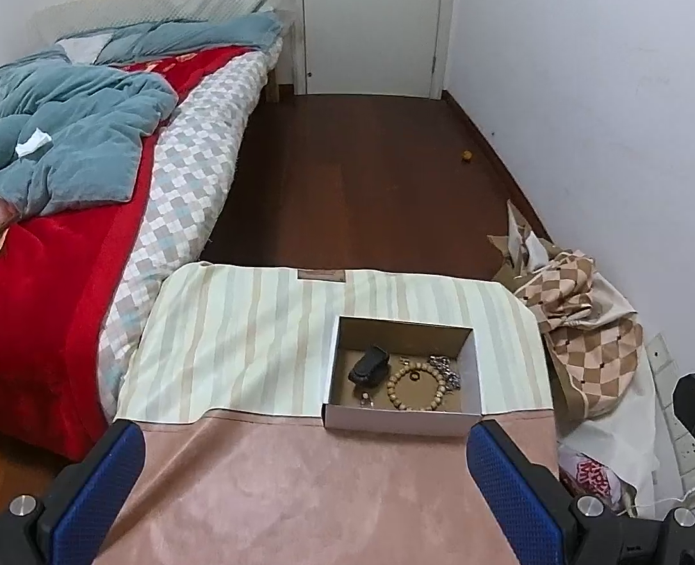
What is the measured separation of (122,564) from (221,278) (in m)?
0.446

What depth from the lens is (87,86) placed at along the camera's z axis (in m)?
0.828

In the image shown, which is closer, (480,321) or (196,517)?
(196,517)

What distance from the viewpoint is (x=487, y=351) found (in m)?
0.544

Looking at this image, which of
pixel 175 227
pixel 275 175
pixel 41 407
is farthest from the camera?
pixel 275 175

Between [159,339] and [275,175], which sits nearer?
[159,339]

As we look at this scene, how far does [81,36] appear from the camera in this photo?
62.95 inches

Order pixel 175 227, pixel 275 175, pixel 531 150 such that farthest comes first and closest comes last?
pixel 275 175
pixel 531 150
pixel 175 227

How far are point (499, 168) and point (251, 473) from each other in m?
1.720

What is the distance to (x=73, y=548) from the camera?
0.055m

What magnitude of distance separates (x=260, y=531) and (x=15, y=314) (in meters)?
0.496

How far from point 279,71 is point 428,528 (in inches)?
95.92

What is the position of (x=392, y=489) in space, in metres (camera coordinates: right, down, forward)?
(0.057, 0.236, 0.407)

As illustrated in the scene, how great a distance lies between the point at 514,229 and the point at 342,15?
1.700 m

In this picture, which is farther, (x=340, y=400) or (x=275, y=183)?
(x=275, y=183)

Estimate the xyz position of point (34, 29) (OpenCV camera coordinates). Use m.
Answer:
(-1.902, -1.685, 1.496)

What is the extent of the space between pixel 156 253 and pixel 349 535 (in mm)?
528

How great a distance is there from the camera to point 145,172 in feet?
2.396

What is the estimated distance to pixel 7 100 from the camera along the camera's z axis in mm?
736

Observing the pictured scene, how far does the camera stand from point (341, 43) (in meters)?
2.054

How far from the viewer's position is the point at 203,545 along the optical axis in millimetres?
340

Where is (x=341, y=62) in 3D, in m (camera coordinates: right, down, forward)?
(-0.006, -1.354, 2.151)

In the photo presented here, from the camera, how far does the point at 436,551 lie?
0.357 meters
